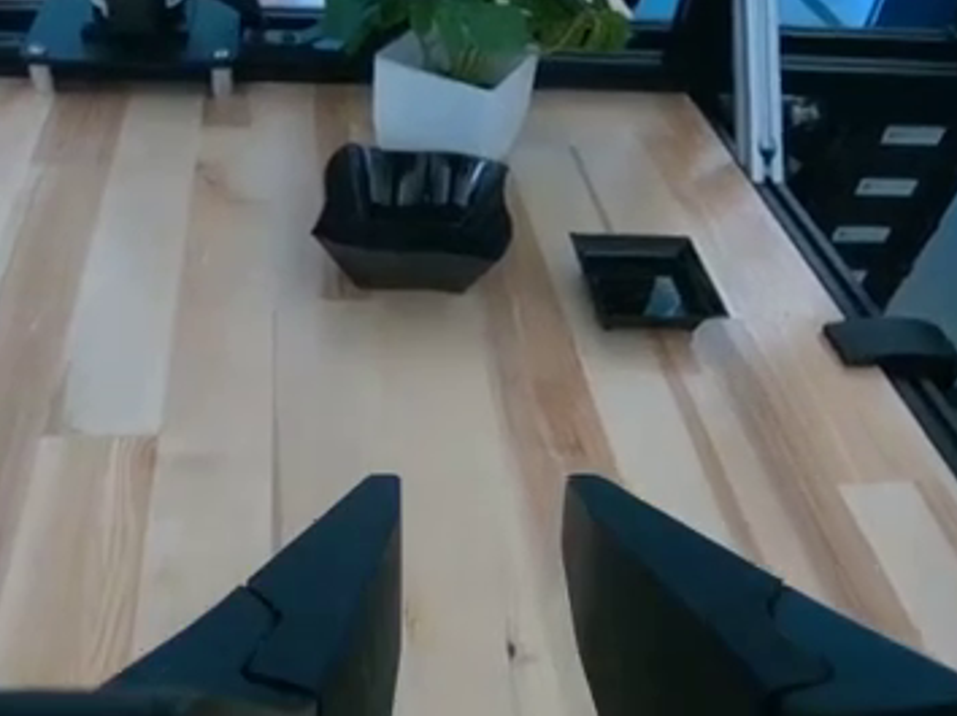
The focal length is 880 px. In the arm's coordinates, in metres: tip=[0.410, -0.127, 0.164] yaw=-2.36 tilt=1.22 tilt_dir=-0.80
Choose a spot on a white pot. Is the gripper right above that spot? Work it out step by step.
White pot: pixel (452, 109)
Where the gripper would land: below the picture
Error right in the picture ≈ 0.014 m
Error up in the picture ≈ 0.351 m
Picture right, in the arm's axes = (cos(yaw), sin(yaw)) = (cos(-2.36), sin(-2.36)) = (-0.710, -0.704)
Picture up, in the arm's axes = (-sin(yaw), cos(yaw)) = (0.704, -0.710)
Move = error right · picture right + error up · picture up = 0.014 · (-0.710, -0.704) + 0.351 · (0.704, -0.710) = (0.237, -0.259) m
Target = tip + move = (0.410, -0.127) + (0.237, -0.259) = (0.647, -0.386) m
Length of the move = √(0.237² + (-0.259)²) = 0.351 m
Lined up (within 0.02 m)? 0.351 ≥ 0.02, so no
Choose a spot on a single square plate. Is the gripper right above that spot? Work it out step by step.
Single square plate: pixel (647, 279)
Where the gripper would land: below the picture
Error right in the picture ≈ 0.110 m
Error up in the picture ≈ 0.283 m
Picture right, in the arm's axes = (cos(yaw), sin(yaw)) = (cos(-2.36), sin(-2.36)) = (-0.710, -0.704)
Picture up, in the arm's axes = (-sin(yaw), cos(yaw)) = (0.704, -0.710)
Move = error right · picture right + error up · picture up = 0.110 · (-0.710, -0.704) + 0.283 · (0.704, -0.710) = (0.121, -0.278) m
Target = tip + move = (0.410, -0.127) + (0.121, -0.278) = (0.531, -0.405) m
Length of the move = √(0.121² + (-0.278)²) = 0.303 m
Lined up (within 0.02 m)? 0.303 ≥ 0.02, so no
